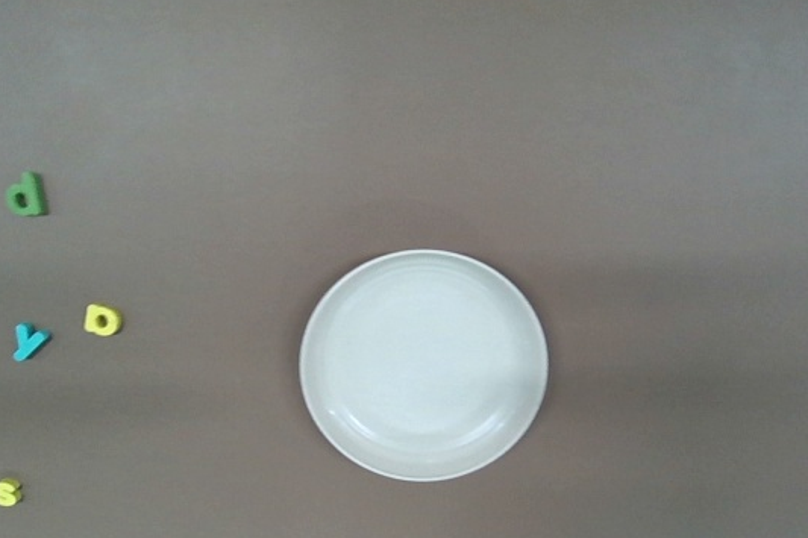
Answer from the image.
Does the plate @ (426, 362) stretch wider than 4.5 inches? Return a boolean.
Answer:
True
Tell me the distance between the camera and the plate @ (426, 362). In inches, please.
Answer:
19.3
